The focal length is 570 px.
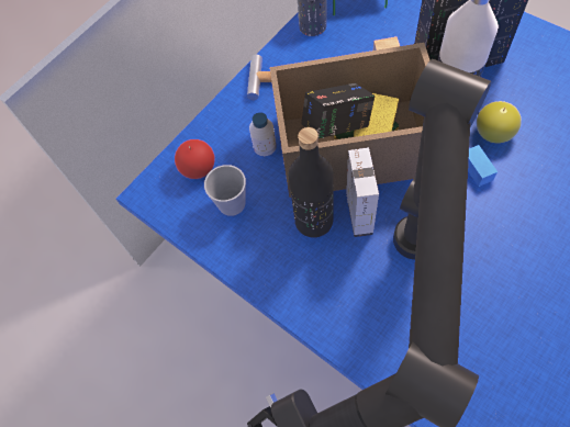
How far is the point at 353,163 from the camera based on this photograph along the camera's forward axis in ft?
3.284

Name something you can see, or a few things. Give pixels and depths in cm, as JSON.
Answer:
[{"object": "bottle", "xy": [311, 187], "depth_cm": 95.4}, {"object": "box", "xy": [337, 110], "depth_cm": 106.1}]

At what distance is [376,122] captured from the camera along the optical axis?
1.136 m

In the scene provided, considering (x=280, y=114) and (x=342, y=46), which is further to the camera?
(x=342, y=46)

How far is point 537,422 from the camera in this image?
957 mm

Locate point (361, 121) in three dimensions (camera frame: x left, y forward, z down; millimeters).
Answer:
(-149, 1115, -179)

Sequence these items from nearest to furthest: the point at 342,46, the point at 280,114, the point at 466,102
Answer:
1. the point at 466,102
2. the point at 280,114
3. the point at 342,46

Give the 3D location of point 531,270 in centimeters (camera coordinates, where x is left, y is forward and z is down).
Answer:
(-44.8, 106.9, 10.4)

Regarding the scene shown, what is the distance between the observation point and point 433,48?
1.175 metres

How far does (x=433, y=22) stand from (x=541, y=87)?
314mm

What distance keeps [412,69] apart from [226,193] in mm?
451

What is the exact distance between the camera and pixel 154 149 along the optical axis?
1.624 metres

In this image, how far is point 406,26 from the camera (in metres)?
1.348

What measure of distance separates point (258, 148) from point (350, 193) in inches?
9.42

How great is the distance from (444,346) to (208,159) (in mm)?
722

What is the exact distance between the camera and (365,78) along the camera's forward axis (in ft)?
3.810

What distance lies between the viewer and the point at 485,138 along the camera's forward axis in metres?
1.168

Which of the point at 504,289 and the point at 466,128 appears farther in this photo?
the point at 504,289
